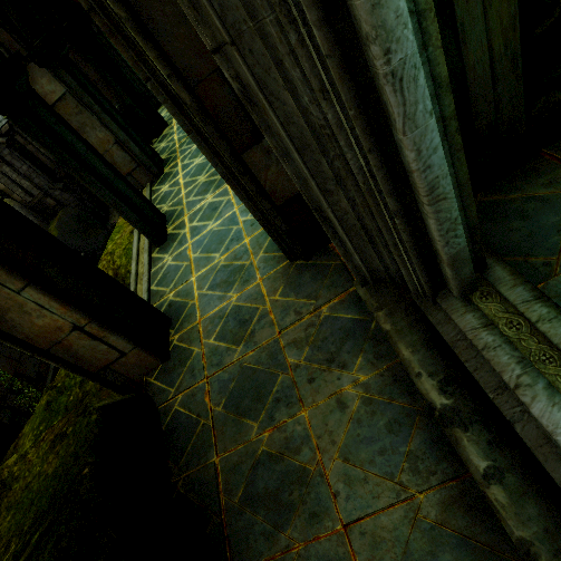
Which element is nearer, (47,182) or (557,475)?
(557,475)

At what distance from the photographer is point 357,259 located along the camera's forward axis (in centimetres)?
296

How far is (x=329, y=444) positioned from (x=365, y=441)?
0.30 meters

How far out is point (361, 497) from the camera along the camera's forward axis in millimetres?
2530

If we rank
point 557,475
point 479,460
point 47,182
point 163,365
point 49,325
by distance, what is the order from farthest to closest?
1. point 47,182
2. point 163,365
3. point 49,325
4. point 479,460
5. point 557,475

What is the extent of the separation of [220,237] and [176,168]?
152 inches

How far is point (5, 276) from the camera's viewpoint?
10.8 ft

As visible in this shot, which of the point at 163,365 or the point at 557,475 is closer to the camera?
the point at 557,475

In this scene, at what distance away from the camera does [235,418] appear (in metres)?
3.52

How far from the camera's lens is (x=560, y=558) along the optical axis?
1671mm

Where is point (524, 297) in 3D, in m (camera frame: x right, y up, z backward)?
(1.48, -0.11, -2.23)

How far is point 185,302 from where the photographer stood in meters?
5.19

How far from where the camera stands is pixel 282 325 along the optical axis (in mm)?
3929

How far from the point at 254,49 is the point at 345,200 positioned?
3.44 ft

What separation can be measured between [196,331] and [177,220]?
310 centimetres

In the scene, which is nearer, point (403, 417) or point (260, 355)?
point (403, 417)

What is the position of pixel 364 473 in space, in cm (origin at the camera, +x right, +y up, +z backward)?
(63, -146, -262)

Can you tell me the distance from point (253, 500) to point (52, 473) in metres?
2.17

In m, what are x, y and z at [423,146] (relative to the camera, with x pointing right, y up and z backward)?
(0.63, 0.58, -1.65)

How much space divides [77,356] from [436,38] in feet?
14.7

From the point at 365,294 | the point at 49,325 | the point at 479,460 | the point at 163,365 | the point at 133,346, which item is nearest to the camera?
the point at 479,460

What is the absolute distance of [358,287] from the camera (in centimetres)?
327

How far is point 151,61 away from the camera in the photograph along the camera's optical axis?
109 inches
